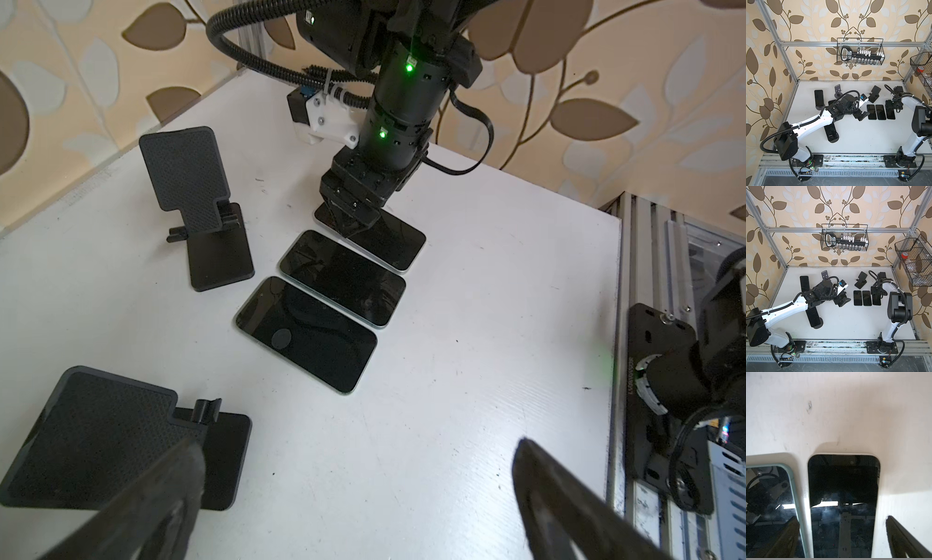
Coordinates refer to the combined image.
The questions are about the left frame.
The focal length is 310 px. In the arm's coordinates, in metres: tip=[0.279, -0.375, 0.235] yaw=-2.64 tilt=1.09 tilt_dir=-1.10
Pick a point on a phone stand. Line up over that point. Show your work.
Phone stand: at (203, 218)
Where the gripper would land: (339, 500)
Error right in the image ≈ -0.151 m
Error up in the image ≈ 0.229 m
Image right, in the arm's axes = (cos(yaw), sin(yaw)) = (cos(-2.64), sin(-2.64)) = (-0.877, -0.481)
Image up, in the arm's axes = (-sin(yaw), cos(yaw)) = (0.481, -0.877)
Move = error right × image right + error up × image up = -0.151 × (-0.877, -0.481) + 0.229 × (0.481, -0.877) = (0.243, -0.128) m
Goal = tip + move = (0.279, -0.375) + (0.243, -0.128) = (0.522, -0.503) m
Distance to move = √(0.243² + (-0.128)²) = 0.275 m
Lined up before the move (within 0.02 m)? 0.275 ≥ 0.02, so no
